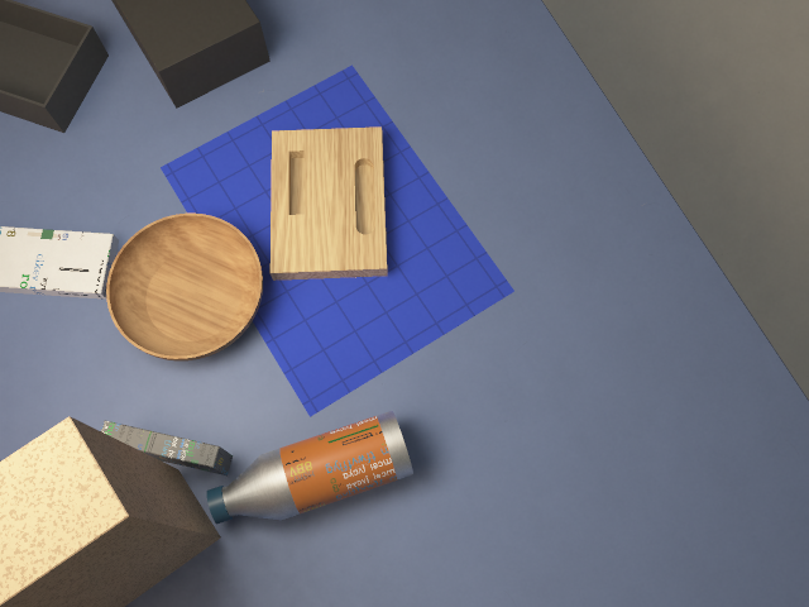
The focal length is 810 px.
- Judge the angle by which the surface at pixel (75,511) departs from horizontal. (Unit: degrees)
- About 0 deg.
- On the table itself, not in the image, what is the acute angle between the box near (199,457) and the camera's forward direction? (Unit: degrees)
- About 77 deg.
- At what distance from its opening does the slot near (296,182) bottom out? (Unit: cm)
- About 1.5 cm.
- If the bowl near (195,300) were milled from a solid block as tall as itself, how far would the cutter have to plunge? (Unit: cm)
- About 3.4 cm.
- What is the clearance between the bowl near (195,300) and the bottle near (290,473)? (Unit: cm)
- About 10.5 cm.
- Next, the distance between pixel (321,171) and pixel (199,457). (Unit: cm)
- About 30.6 cm.
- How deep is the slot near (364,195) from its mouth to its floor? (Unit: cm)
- About 1.3 cm.
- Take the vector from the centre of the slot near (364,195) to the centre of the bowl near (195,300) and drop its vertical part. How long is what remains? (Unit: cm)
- About 19.4 cm.
